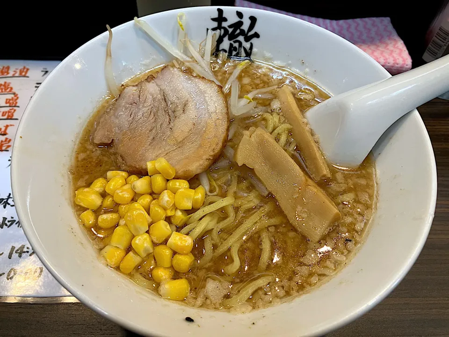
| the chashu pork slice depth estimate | 21.1 cm |
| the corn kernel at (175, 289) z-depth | 16.5 cm |
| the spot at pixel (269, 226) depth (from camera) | 18.7 cm |
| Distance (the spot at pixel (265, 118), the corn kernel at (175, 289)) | 10.9 cm |
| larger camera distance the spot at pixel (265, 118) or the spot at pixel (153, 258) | the spot at pixel (265, 118) |
